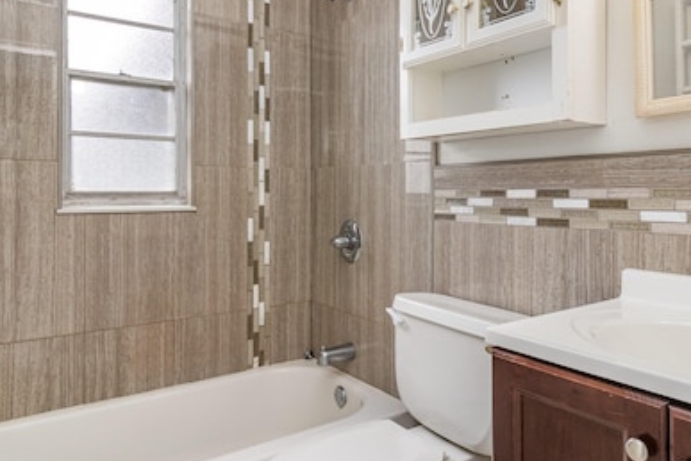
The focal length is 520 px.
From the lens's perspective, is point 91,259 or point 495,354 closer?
point 495,354

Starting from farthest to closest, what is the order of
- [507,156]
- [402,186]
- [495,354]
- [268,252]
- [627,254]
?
[268,252], [402,186], [507,156], [627,254], [495,354]

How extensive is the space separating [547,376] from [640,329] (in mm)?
276

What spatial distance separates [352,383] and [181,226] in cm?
94

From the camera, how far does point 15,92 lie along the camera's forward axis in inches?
73.9

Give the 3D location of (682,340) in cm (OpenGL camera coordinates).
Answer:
(64, -21, -96)

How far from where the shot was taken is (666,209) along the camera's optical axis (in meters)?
1.08

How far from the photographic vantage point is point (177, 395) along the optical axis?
2144mm

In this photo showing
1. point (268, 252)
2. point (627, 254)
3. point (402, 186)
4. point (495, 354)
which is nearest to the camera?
point (495, 354)

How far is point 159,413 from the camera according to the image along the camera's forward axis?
2108 mm

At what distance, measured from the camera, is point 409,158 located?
6.09 ft

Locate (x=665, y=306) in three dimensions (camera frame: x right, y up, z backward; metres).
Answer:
(0.68, -0.16, -1.07)

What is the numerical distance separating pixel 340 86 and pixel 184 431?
1524 millimetres

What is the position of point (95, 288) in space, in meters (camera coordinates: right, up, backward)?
(-0.92, -0.21, -2.05)

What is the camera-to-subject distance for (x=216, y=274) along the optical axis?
2291 mm

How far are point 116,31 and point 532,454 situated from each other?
6.87ft

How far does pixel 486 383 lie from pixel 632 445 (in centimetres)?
62

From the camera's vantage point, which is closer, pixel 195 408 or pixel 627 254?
pixel 627 254

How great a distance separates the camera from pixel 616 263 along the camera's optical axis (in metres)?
1.19

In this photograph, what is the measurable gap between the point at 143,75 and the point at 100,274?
2.65 feet

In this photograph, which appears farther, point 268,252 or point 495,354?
point 268,252

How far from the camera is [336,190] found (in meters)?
2.30

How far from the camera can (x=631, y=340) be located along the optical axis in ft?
3.22
